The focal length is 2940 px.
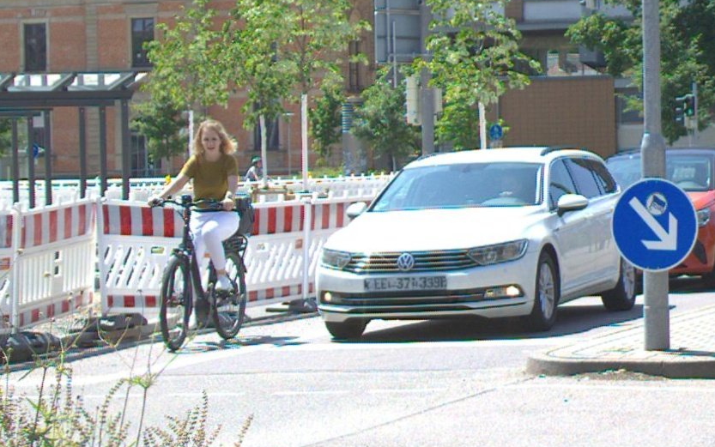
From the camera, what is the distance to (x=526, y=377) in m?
19.0

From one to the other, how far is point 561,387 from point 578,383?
0.39 meters

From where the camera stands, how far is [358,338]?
23.9m

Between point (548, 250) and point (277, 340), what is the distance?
2527mm

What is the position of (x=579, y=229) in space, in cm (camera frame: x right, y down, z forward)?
(179, 5, 2369)

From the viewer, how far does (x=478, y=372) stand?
1985 centimetres

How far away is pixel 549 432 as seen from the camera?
15.4 m

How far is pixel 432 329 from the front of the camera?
24.8m

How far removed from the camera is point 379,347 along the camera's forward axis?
2270 cm

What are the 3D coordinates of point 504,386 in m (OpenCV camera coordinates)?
(0.91, 1.01, 18.25)

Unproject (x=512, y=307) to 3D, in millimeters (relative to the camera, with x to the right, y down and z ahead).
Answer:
(1189, 646, 22615)

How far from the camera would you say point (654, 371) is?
18200 mm

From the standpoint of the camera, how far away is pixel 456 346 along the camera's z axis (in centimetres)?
2231

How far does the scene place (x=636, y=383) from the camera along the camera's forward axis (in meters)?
18.2
